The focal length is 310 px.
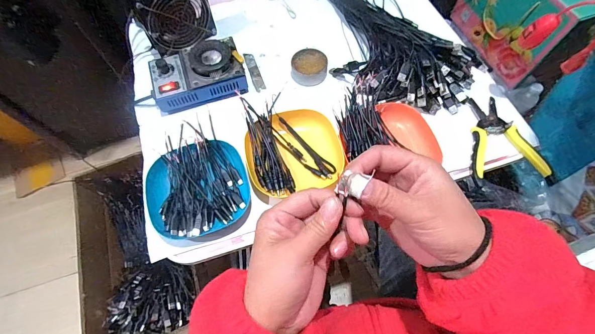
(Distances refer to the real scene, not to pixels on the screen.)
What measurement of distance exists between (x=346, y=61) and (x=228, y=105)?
0.236 meters

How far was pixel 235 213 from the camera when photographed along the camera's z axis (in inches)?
16.87

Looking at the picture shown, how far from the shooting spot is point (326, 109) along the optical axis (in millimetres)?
524

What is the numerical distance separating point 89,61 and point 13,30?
14.9cm

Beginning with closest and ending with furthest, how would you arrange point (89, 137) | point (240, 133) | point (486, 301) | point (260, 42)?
point (486, 301), point (240, 133), point (260, 42), point (89, 137)

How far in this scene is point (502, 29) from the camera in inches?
32.53

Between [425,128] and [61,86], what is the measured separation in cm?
81.0

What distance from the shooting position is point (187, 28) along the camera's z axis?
1.816ft

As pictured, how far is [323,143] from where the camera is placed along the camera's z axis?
0.473 metres

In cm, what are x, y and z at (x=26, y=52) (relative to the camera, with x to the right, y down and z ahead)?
(-55.9, -23.7, 63.8)

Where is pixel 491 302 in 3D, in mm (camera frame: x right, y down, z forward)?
(140, 98, 223)

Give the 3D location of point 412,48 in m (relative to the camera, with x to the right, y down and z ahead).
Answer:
(0.186, -0.193, 0.502)

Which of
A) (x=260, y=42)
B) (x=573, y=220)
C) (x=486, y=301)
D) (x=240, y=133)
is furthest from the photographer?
(x=573, y=220)

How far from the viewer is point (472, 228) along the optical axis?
0.760 feet

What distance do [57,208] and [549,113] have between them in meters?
1.455

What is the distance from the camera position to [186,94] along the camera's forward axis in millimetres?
496

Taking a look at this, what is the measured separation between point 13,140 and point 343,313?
1.383 m

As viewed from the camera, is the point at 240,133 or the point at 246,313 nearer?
the point at 246,313

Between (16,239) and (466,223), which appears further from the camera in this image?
(16,239)

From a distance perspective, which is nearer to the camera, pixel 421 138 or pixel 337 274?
pixel 421 138

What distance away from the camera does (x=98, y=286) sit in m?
0.683

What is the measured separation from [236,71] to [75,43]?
466 mm

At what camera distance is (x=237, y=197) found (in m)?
0.441
